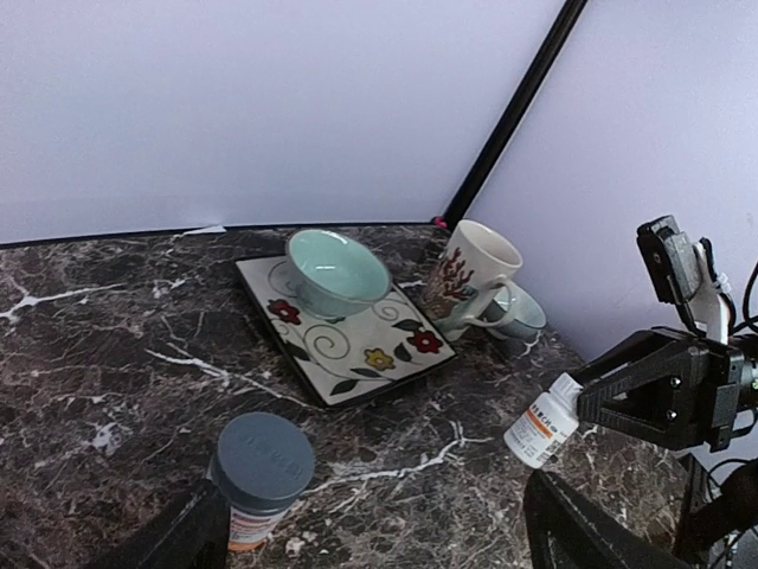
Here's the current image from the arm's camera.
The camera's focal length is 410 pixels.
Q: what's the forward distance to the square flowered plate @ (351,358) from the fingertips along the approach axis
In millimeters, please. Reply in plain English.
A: The along-axis distance from the fingertips to the square flowered plate @ (351,358) works out to 285mm.
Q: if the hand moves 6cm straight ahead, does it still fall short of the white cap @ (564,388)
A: Yes
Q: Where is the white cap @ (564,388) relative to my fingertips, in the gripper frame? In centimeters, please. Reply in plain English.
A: In the end effector's own frame, reaching the white cap @ (564,388) takes a move of 11.6cm to the right, 6.0cm down and 11.7cm forward.
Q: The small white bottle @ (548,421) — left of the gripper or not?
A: No
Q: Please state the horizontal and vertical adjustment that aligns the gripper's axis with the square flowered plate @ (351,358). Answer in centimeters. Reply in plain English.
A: To line the gripper up with the square flowered plate @ (351,358) in its own frame, it should move 2.2cm to the left and 14.8cm down.
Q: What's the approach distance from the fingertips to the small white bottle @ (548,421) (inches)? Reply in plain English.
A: Along where the gripper points, the separation between its tips and the small white bottle @ (548,421) is 4.2in.
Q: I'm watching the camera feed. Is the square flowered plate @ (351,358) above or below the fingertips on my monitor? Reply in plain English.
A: The square flowered plate @ (351,358) appears above the fingertips in the 2D image.
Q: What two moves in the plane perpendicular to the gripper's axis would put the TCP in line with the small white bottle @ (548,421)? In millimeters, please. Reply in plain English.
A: The alignment correction needed for the small white bottle @ (548,421) in the gripper's own frame is 105mm to the right and 77mm down.
